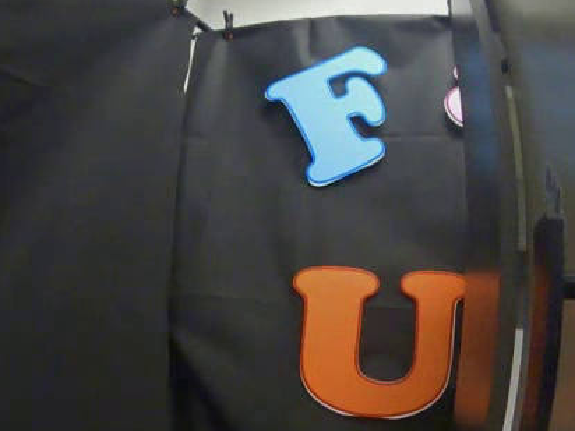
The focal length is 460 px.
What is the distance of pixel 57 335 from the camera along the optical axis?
61.8 cm

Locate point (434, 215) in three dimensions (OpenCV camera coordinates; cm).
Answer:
(30.4, -0.8, 89.6)

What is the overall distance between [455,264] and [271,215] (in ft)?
1.31

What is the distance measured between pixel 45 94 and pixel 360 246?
2.274ft

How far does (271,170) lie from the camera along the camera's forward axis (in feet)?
3.28

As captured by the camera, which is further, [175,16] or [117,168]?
[175,16]

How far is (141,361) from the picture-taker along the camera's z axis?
732 mm

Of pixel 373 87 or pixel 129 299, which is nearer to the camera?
pixel 129 299

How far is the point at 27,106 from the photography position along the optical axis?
65.0 cm

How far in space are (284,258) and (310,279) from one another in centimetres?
7.8

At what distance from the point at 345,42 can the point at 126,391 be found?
3.447ft

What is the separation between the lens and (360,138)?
99.5cm

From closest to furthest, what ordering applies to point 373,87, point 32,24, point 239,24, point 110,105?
point 32,24, point 110,105, point 373,87, point 239,24

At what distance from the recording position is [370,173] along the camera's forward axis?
961 mm

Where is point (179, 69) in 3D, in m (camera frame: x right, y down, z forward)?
(-0.259, -0.418, 1.025)

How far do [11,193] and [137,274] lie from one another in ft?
0.95

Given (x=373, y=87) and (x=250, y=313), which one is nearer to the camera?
(x=250, y=313)

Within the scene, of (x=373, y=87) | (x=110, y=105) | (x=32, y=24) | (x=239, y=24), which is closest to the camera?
(x=32, y=24)

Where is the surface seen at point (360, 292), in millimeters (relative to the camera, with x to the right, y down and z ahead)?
(143, 167, 848)

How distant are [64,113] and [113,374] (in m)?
0.53

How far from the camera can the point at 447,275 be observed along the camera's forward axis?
2.690ft

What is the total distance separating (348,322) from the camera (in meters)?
0.82

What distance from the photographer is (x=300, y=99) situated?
1053 millimetres
